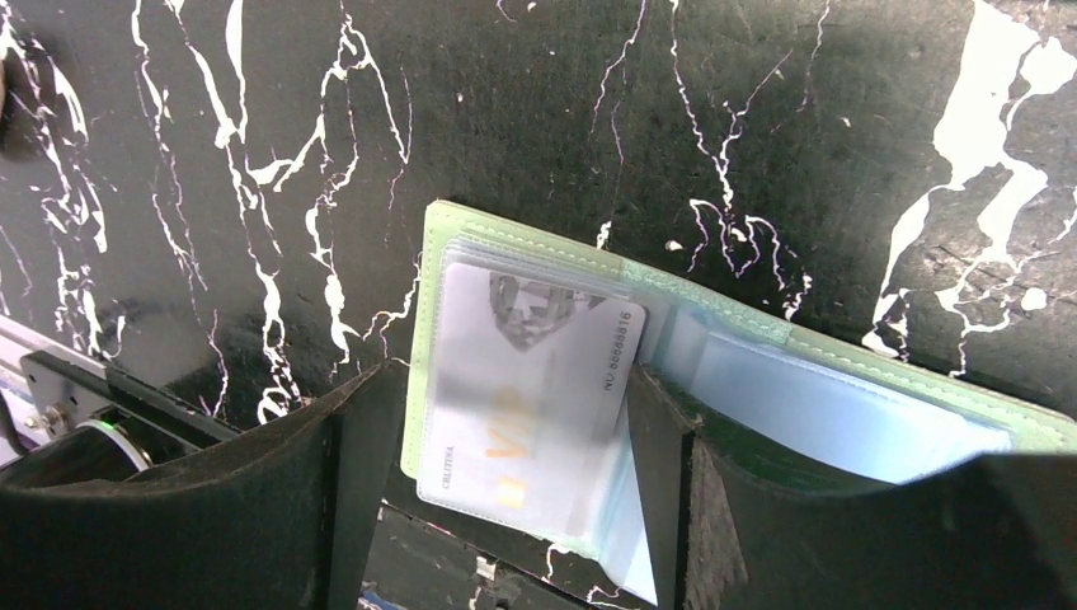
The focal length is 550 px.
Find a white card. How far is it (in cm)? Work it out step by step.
Position in the image: (536, 342)
Opposite edges: (430, 381), (615, 424)
Apparent span = √((615 − 430)² + (424 − 381)²) = 190 px
Actual span ≈ 5.7 cm
Distance from the camera = focal length × actual span / apparent span = 550 × 5.7 / 190 = 16.5 cm
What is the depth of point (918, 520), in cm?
4.2
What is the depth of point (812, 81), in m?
0.111
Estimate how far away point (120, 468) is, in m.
0.273
